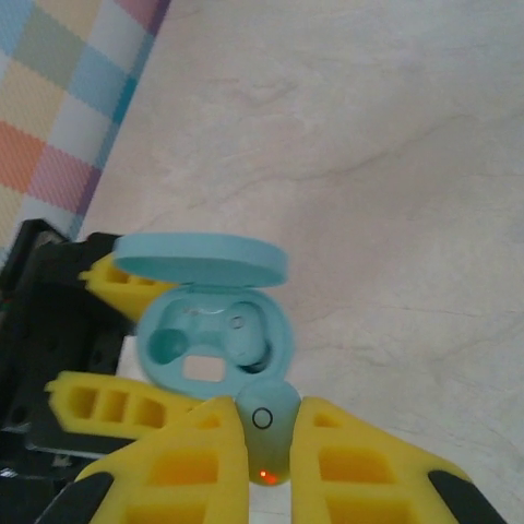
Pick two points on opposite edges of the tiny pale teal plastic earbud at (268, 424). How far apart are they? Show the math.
Actual size ≈ 2.1 cm
Edge pixels: (268, 380), (268, 485)
Apparent size = 485 - 380 = 105 px
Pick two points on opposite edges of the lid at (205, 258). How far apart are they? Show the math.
Actual size ≈ 5.5 cm
Edge pixels: (114, 253), (286, 264)
Apparent size = √((286 - 114)² + (264 - 253)²) = 172 px
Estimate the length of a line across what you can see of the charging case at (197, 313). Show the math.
Actual size ≈ 5.4 cm
Edge pixels: (141, 318), (280, 306)
Apparent size = √((280 - 141)² + (318 - 306)²) = 140 px
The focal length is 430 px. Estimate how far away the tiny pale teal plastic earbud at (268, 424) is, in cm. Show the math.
Depth = focal length × actual size / apparent size = 430 × 2.1 / 105 = 8.6 cm
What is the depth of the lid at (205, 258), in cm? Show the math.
Depth = focal length × actual size / apparent size = 430 × 5.5 / 172 = 13.8 cm
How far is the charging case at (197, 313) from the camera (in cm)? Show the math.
Depth = focal length × actual size / apparent size = 430 × 5.4 / 140 = 16.6 cm
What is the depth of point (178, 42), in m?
0.669
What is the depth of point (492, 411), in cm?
31.5
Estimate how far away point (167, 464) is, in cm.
7.0
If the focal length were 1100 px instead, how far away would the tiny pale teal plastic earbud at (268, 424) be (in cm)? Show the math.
Depth = focal length × actual size / apparent size = 1100 × 2.1 / 105 = 22.0 cm
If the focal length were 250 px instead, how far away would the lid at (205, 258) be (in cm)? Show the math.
Depth = focal length × actual size / apparent size = 250 × 5.5 / 172 = 8.0 cm
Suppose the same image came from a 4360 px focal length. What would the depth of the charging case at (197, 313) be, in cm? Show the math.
Depth = focal length × actual size / apparent size = 4360 × 5.4 / 140 = 168.2 cm
